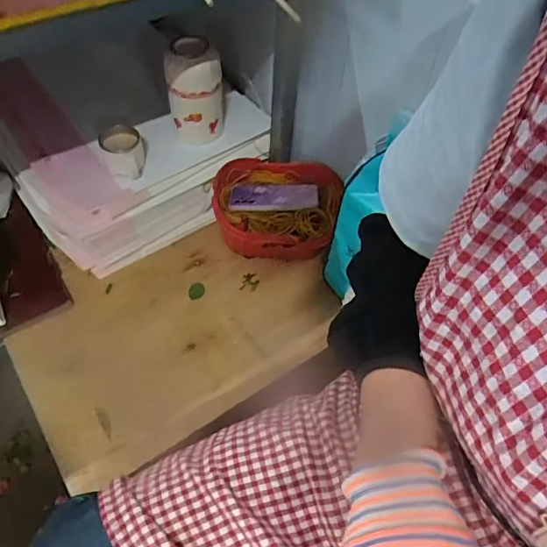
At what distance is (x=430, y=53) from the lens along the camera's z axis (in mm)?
607

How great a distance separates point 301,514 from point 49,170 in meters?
0.656

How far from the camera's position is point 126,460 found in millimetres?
699

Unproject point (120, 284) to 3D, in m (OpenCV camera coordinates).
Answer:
(-0.274, 0.020, 0.873)

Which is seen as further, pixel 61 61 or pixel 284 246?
pixel 284 246

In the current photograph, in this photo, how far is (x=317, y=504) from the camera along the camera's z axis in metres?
0.430

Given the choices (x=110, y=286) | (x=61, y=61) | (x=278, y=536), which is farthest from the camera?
(x=110, y=286)

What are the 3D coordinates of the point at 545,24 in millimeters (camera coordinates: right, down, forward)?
(106, -96, 189)

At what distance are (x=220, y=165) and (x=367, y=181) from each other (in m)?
0.337

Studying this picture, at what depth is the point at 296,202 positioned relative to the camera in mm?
883

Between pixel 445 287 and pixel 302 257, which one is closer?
pixel 445 287

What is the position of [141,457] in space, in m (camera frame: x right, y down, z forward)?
(-0.191, 0.266, 0.705)

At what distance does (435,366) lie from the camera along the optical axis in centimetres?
27.3

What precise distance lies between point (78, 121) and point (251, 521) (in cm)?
74.3

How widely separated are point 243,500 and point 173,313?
45.9 cm

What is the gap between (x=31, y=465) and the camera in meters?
0.978

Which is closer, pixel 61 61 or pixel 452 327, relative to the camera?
pixel 452 327

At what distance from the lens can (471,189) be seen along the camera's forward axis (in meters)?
0.236

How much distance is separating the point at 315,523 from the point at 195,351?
1.382 feet

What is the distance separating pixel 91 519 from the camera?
462 millimetres

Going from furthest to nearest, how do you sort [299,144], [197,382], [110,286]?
[299,144] > [110,286] > [197,382]

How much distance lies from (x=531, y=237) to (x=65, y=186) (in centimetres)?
75.1

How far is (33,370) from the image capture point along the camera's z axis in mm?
768
